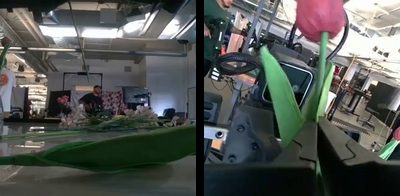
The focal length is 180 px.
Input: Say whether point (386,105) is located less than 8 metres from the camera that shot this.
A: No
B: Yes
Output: B
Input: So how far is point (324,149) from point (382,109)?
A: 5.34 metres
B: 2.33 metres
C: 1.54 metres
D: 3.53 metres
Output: A
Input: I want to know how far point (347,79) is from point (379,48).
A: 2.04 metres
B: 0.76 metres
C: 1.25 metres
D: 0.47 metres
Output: C
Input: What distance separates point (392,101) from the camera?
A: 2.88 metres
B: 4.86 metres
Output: B
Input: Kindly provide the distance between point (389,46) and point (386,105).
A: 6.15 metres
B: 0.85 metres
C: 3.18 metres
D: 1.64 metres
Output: D
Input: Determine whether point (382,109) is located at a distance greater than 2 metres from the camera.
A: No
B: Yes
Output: B
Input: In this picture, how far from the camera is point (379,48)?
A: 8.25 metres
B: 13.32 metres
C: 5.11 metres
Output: C
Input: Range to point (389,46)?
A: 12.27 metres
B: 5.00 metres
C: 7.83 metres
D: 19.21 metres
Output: B
